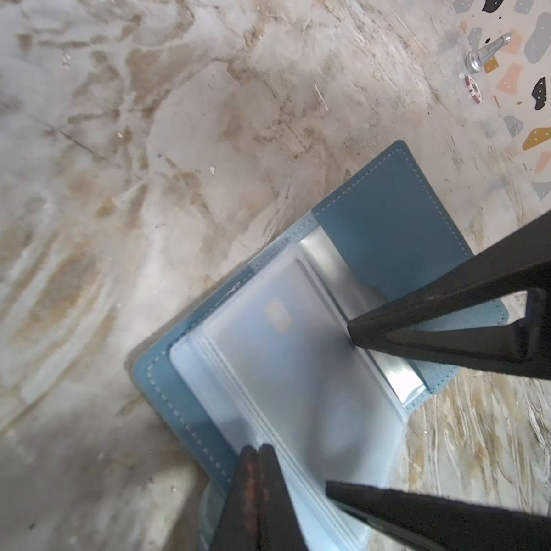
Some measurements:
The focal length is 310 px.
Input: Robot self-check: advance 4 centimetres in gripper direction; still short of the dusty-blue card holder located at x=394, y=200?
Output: yes
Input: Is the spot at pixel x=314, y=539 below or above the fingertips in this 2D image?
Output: below
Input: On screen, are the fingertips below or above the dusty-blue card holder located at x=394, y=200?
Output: below
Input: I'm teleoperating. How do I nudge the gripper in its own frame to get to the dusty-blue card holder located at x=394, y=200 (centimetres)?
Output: right: 6.4 centimetres, then up: 5.6 centimetres, then forward: 8.3 centimetres
